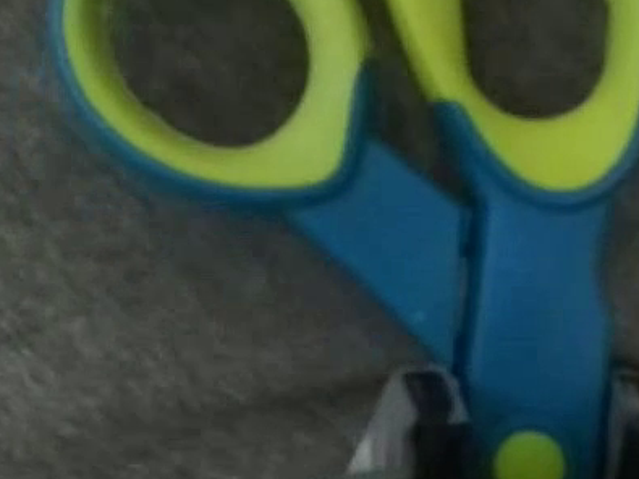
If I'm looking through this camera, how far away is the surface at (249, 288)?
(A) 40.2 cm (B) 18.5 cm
B
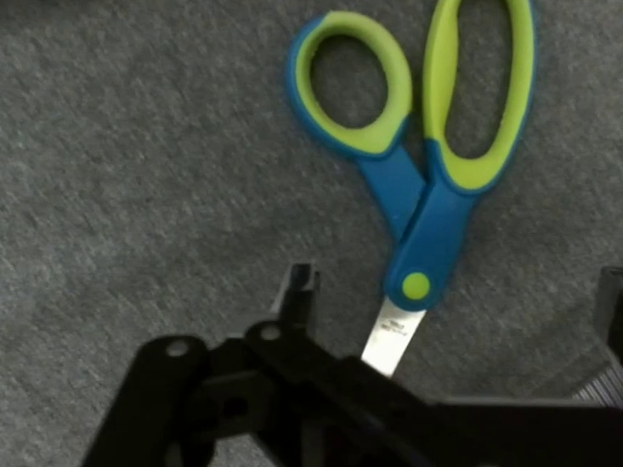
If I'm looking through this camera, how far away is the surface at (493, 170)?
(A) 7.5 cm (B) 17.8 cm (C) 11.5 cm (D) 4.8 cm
B
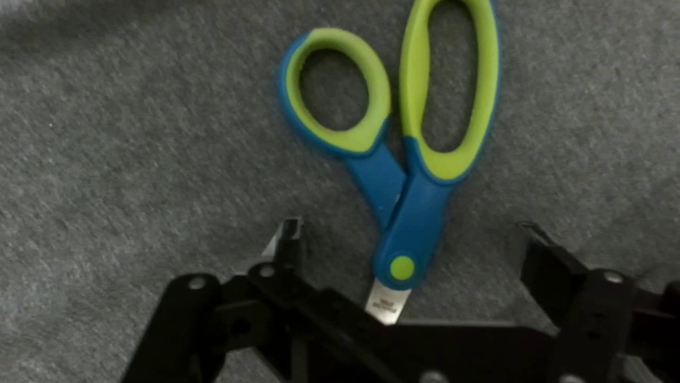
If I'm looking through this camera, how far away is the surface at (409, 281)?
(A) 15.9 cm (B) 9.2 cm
A
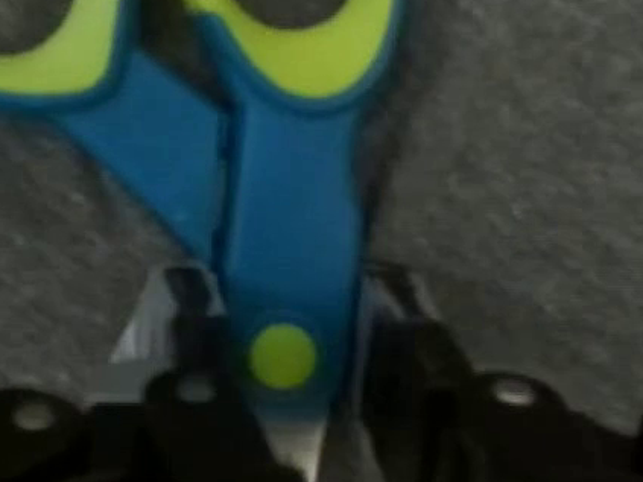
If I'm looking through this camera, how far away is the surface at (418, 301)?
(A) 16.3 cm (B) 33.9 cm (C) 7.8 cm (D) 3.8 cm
A
